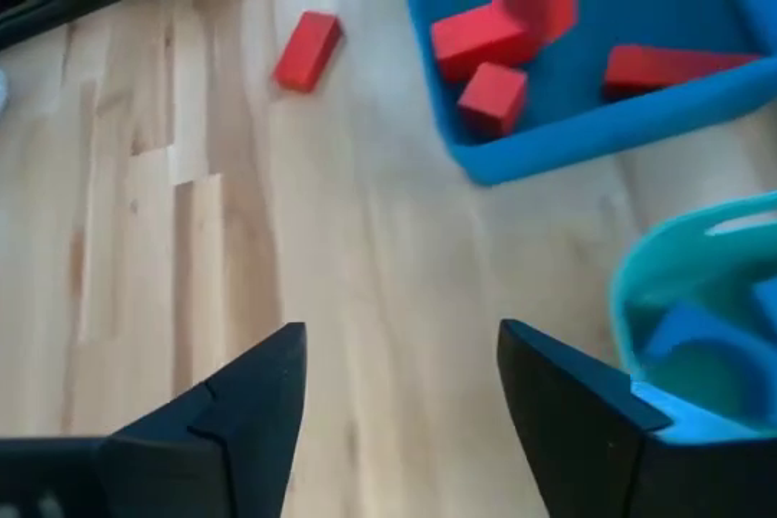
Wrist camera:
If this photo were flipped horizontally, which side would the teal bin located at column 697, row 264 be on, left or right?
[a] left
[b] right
[a]
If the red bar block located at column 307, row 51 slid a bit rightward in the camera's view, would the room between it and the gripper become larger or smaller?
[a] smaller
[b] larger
[a]
